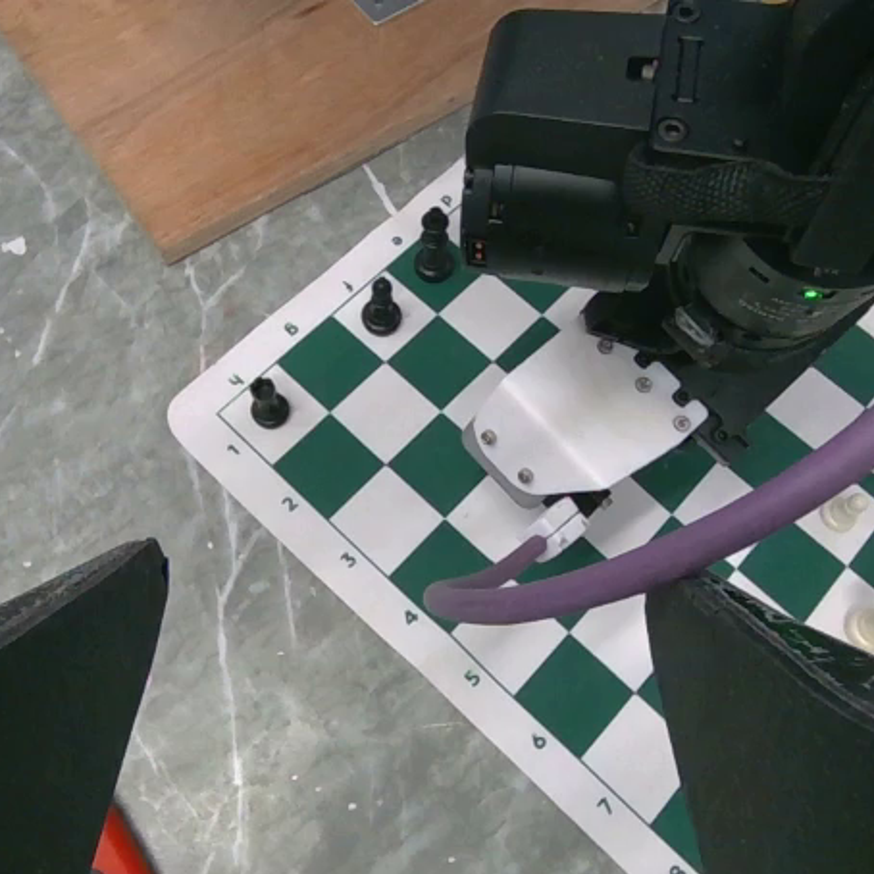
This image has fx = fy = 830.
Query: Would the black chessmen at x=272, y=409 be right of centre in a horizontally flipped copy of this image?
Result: Yes
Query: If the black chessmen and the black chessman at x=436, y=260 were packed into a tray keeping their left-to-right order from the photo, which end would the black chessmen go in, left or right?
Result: Left
